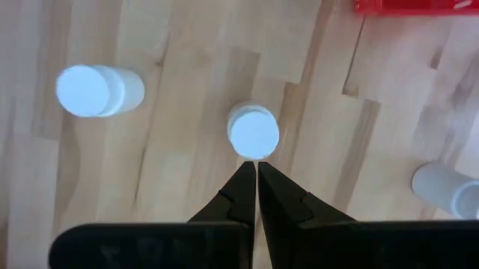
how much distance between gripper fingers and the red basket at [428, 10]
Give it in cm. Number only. 18.8
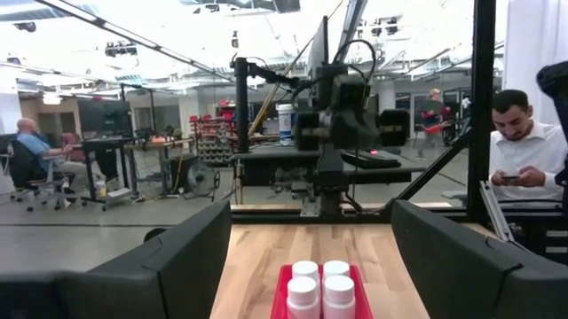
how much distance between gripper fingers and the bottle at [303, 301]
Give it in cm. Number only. 28.8
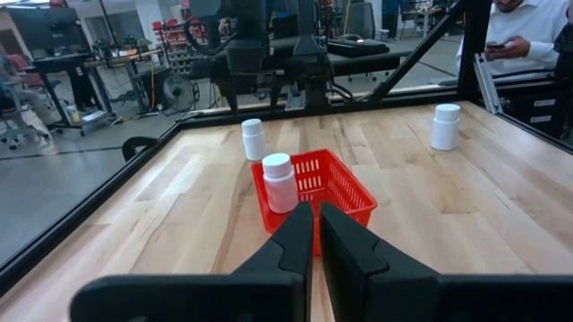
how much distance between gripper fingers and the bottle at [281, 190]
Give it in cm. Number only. 26.3
